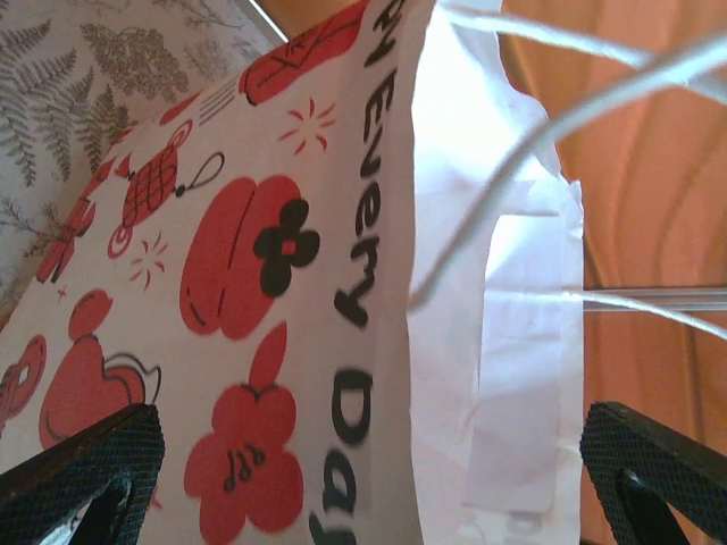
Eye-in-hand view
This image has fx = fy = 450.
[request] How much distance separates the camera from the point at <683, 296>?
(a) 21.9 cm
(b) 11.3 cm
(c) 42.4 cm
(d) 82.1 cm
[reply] d
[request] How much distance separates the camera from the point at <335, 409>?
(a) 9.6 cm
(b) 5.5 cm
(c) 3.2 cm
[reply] a
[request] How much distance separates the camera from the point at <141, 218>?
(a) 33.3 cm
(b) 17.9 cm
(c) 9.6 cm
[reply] b
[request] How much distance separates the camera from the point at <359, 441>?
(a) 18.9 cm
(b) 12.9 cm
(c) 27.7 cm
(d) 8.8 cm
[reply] d
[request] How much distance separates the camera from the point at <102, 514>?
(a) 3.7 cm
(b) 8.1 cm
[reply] b
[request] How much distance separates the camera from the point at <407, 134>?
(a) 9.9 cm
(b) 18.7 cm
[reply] a
